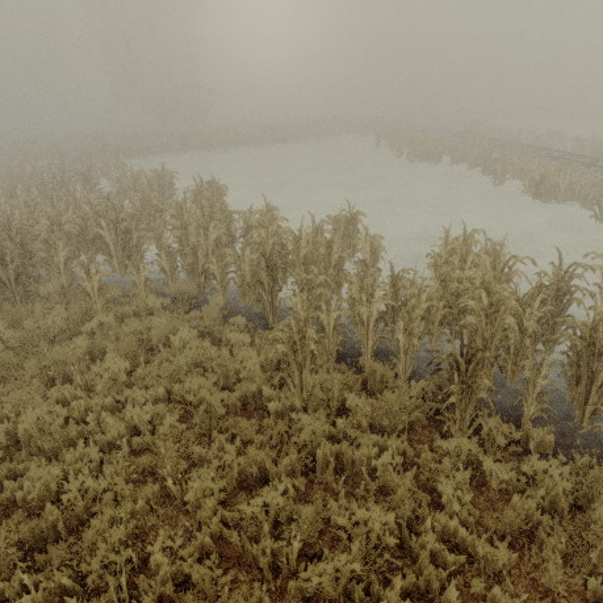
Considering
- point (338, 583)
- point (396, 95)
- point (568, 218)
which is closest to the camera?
point (338, 583)

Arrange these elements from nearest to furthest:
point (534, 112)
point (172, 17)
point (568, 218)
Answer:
point (568, 218) → point (172, 17) → point (534, 112)

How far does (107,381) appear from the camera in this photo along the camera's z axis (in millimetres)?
6893

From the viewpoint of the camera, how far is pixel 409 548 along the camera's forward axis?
4648mm

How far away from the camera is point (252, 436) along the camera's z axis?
6084mm

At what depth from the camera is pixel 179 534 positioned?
16.8ft

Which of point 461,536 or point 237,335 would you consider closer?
point 461,536

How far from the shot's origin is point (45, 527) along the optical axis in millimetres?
4970

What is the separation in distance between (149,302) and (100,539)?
5048 millimetres

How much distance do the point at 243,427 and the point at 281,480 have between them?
1067 millimetres

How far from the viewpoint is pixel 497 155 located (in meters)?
21.6

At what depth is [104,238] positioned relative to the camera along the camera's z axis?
11737mm

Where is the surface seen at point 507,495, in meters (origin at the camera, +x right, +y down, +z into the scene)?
(2.50, 2.32, 5.24)

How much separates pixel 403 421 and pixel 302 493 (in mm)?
1748

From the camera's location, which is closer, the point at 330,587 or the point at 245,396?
the point at 330,587

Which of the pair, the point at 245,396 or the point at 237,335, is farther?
the point at 237,335

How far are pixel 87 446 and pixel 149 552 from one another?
205cm

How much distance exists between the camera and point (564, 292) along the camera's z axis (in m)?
7.16

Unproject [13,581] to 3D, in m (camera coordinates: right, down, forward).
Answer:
(-2.83, 2.73, 4.61)

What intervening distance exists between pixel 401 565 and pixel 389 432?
1708 mm

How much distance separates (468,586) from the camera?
441cm
